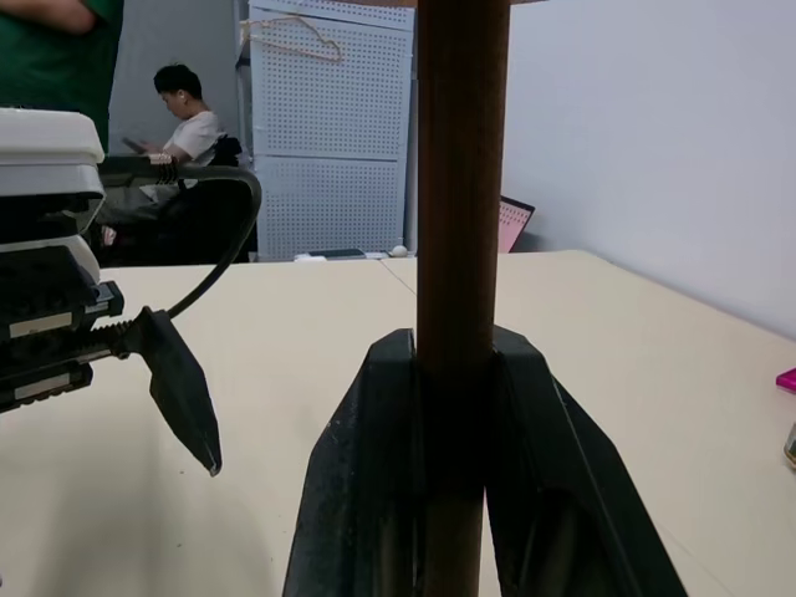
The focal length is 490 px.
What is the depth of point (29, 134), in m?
0.139
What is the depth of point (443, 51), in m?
0.065
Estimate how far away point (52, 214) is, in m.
0.151
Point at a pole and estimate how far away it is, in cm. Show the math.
Position in the image: (462, 188)
Edges: (418, 298), (494, 298)
Size in pixels = 494 - 418 = 76 px
True size ≈ 1.1 cm
Distance from the camera = focal length · true size / size in pixels = 490 · 1.1 / 76 = 7.1 cm
